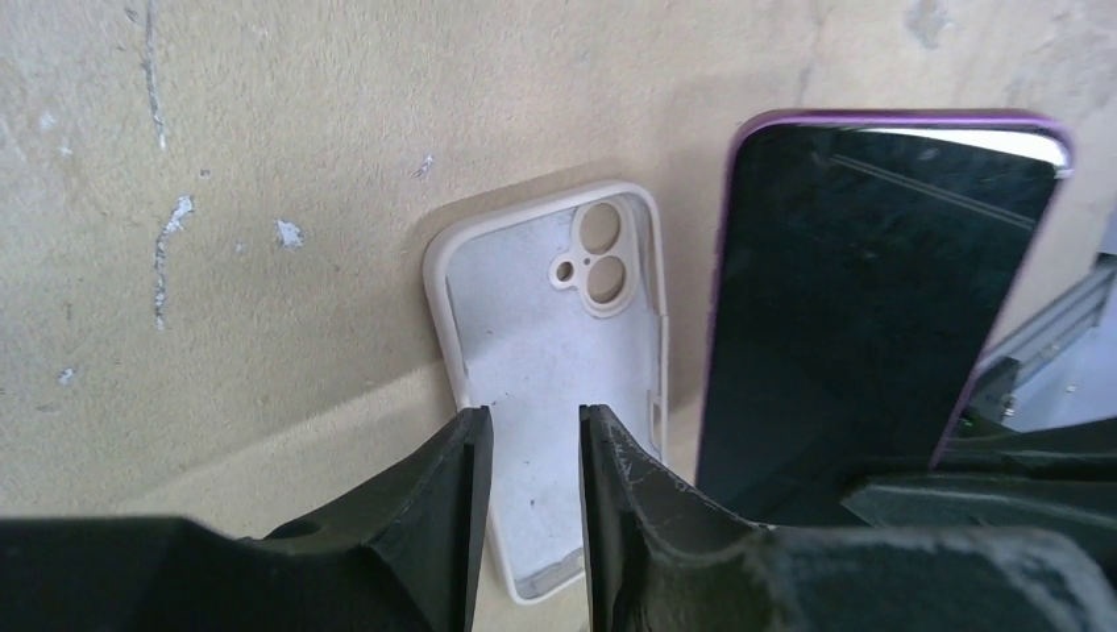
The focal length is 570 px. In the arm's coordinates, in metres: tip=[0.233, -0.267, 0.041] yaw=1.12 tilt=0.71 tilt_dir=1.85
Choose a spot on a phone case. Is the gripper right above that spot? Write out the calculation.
Phone case: at (552, 336)
Spot straight below the gripper: (482, 368)
Error right in the image ~ 0.026 m
Error up in the image ~ 0.005 m
Image right, in the arm's axes = (cos(yaw), sin(yaw)) = (cos(1.12), sin(1.12)) = (0.436, 0.900)
Image up, in the arm's axes = (-sin(yaw), cos(yaw)) = (-0.900, 0.436)
Move = error right * image right + error up * image up = 0.026 * (0.436, 0.900) + 0.005 * (-0.900, 0.436) = (0.007, 0.026) m
Goal = tip + move = (0.233, -0.267) + (0.007, 0.026) = (0.240, -0.241) m
Length of the move = sqrt(0.007**2 + 0.026**2) = 0.027 m
Lined up (within 0.02 m)? 0.027 >= 0.02, so no
